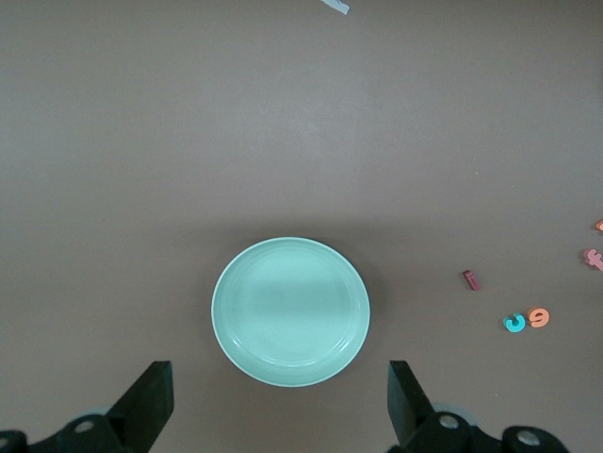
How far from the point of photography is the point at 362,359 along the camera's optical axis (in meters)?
0.491

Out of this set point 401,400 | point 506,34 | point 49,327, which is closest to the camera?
point 401,400

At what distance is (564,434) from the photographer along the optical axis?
50.4 cm

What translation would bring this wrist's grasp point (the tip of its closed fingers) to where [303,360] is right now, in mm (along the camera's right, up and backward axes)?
(10, -111, -321)

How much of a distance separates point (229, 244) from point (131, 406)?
35.9 centimetres

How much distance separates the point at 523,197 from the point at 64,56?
23.05 inches

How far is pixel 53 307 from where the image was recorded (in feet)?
1.595

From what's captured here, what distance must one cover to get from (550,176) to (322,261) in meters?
0.301

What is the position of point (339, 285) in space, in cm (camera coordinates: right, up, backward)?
(4.5, -7.1, -47.0)

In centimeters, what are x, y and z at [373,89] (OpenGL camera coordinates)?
(8.3, 16.9, -43.5)

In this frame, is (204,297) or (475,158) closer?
(475,158)

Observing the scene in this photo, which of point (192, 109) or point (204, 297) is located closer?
point (192, 109)

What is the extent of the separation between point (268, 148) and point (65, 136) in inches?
9.95

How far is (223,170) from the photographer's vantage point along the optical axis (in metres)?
0.454

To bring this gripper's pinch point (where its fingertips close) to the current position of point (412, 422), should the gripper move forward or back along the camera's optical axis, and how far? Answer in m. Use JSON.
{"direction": "back", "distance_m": 0.049}

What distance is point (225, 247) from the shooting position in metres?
0.470

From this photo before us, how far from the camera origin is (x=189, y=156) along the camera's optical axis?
1.480 feet

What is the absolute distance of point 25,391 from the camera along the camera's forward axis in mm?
507

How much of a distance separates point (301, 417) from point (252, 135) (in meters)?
0.386

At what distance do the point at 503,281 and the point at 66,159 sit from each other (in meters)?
0.578

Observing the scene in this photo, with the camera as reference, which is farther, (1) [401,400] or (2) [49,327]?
(2) [49,327]

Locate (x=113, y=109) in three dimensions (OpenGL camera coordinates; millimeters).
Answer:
(-233, 148, -443)

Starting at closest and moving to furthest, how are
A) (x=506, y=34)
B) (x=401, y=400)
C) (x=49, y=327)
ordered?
(x=401, y=400), (x=506, y=34), (x=49, y=327)

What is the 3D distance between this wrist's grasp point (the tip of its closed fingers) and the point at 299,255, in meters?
0.303

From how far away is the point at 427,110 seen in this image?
0.438 m

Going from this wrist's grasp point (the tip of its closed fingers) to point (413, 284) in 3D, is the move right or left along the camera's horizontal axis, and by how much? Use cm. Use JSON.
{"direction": "right", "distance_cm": 15.1}

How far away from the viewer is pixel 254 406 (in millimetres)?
506
